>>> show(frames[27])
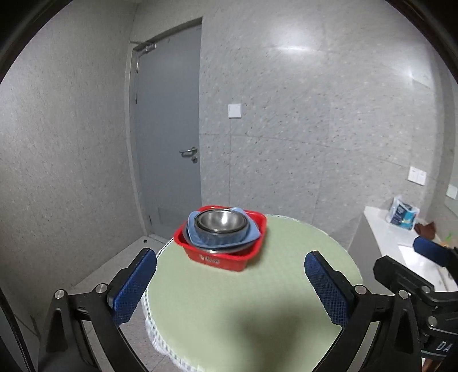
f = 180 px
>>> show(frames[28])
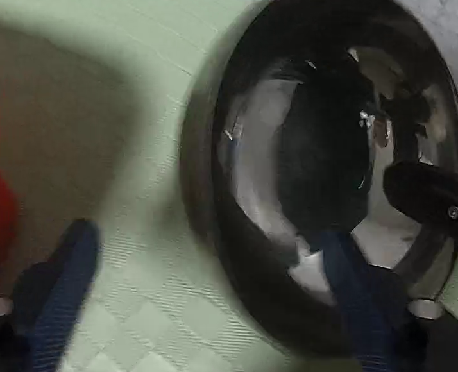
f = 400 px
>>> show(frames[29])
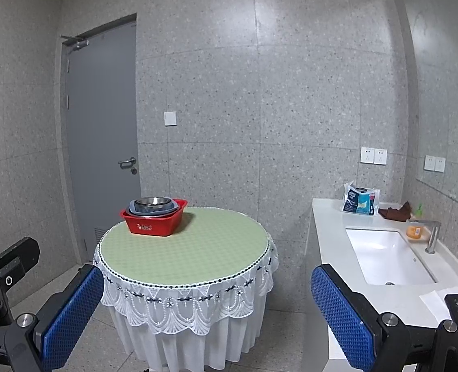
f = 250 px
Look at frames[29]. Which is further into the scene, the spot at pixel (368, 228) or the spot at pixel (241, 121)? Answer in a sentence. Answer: When the spot at pixel (368, 228) and the spot at pixel (241, 121) are compared by camera distance, the farther is the spot at pixel (241, 121).
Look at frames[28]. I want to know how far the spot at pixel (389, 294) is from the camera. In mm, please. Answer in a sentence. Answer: The spot at pixel (389, 294) appears at a camera distance of 81 millimetres.
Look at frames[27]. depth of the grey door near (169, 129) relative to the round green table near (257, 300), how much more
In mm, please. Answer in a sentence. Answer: The extra depth of the grey door near (169, 129) over the round green table near (257, 300) is 943 millimetres.
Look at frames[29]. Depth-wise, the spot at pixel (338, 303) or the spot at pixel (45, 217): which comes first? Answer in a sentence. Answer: The spot at pixel (338, 303) and the spot at pixel (45, 217) differ in depth, and the closer of them is the spot at pixel (338, 303).
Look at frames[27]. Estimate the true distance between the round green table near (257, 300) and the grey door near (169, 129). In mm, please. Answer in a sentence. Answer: Between the round green table near (257, 300) and the grey door near (169, 129), the distance is 1336 millimetres.
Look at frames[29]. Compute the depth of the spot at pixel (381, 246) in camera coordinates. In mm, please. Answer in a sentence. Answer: The distance from the camera to the spot at pixel (381, 246) is 1044 millimetres.
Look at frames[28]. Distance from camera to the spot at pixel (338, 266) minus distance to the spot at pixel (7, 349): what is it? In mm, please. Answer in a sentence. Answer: The front-to-back separation from the spot at pixel (7, 349) back to the spot at pixel (338, 266) is 33 millimetres.
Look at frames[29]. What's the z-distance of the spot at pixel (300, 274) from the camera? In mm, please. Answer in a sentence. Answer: The estimated depth of the spot at pixel (300, 274) from the camera is 1618 millimetres.
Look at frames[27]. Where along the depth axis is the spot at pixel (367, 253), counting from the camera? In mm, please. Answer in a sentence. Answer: From the lens, the spot at pixel (367, 253) is about 733 millimetres away.
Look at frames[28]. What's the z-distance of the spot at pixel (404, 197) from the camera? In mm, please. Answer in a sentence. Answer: The camera sees the spot at pixel (404, 197) at a depth of 146 millimetres.
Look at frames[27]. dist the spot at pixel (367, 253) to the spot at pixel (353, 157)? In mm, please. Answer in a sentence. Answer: The distance separating the spot at pixel (367, 253) and the spot at pixel (353, 157) is roughly 534 millimetres.
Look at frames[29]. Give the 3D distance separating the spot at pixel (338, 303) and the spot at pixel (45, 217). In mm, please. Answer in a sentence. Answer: From the spot at pixel (338, 303) to the spot at pixel (45, 217) it is 2488 millimetres.
